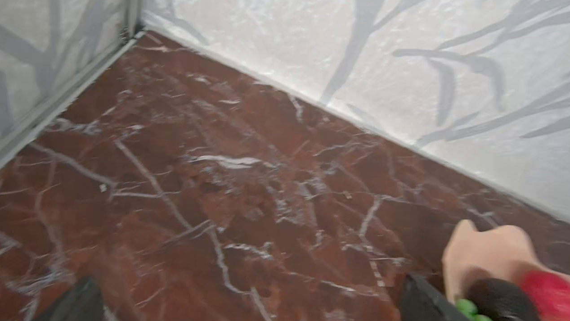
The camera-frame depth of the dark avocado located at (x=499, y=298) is 34.2 cm.
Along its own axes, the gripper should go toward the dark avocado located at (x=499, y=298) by 28.3 cm to the right and 23.6 cm down.
